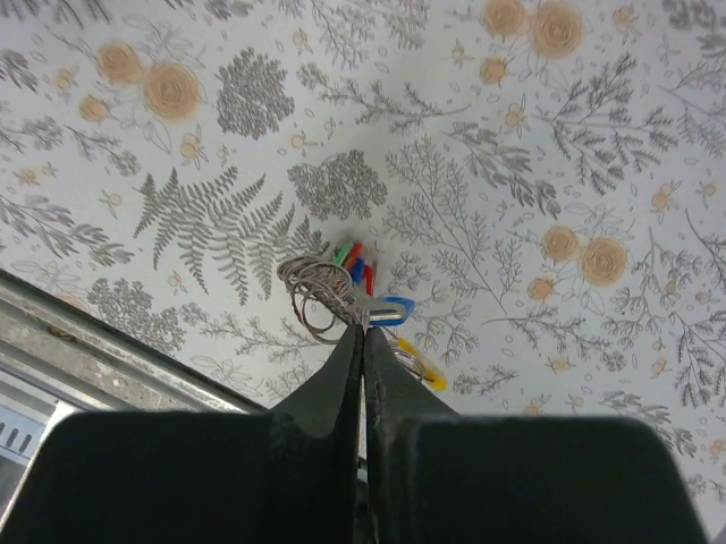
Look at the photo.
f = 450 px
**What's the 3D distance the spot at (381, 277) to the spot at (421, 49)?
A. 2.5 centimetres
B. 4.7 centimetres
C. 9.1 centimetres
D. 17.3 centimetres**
D. 17.3 centimetres

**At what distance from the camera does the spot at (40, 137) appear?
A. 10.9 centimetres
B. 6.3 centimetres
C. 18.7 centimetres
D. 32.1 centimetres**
D. 32.1 centimetres

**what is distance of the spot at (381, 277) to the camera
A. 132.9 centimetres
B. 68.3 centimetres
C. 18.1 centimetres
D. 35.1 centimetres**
D. 35.1 centimetres

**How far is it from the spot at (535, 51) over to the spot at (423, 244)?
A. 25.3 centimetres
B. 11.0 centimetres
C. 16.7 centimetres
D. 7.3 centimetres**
C. 16.7 centimetres

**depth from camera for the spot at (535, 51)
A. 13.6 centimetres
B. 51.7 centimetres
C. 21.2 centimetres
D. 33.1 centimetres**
D. 33.1 centimetres

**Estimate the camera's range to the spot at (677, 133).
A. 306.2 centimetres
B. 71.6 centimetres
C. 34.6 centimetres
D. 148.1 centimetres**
C. 34.6 centimetres

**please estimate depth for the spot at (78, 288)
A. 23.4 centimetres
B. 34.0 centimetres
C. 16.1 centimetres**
B. 34.0 centimetres

